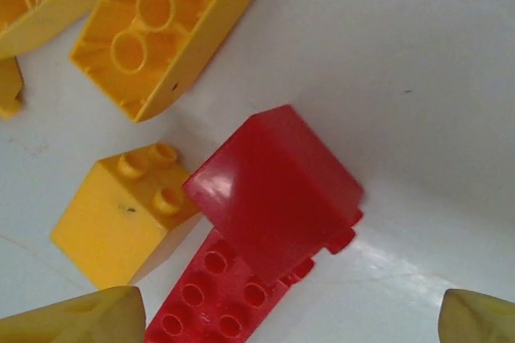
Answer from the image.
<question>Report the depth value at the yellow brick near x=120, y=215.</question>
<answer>Approximately 12.5cm.</answer>
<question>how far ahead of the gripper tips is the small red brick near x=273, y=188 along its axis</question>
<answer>Approximately 2.4cm.</answer>
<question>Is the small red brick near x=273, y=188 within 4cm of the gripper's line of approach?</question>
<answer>Yep.</answer>
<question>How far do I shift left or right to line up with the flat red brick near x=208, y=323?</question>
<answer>Left 2.9cm.</answer>
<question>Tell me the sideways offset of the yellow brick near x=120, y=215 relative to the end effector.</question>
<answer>Left 5.3cm.</answer>
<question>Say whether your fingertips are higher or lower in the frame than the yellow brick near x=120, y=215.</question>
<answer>Lower.</answer>
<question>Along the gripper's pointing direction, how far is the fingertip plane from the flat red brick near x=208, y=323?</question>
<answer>Approximately 3.0cm.</answer>
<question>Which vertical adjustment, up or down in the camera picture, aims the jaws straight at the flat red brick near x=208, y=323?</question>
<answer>Down.</answer>
